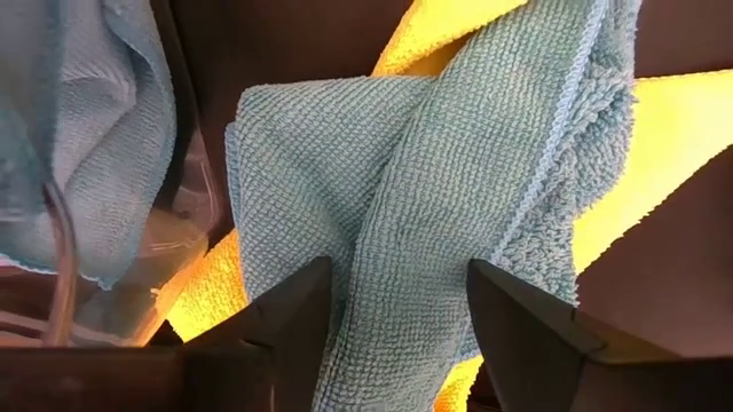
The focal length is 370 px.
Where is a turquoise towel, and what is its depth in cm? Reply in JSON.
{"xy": [406, 175], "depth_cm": 10.2}
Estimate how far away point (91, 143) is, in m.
0.126
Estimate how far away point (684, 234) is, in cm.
15.3
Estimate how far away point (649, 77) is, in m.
0.134
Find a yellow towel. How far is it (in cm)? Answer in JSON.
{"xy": [683, 109], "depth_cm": 12.5}
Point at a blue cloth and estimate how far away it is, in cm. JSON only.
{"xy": [103, 133], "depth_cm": 12.7}
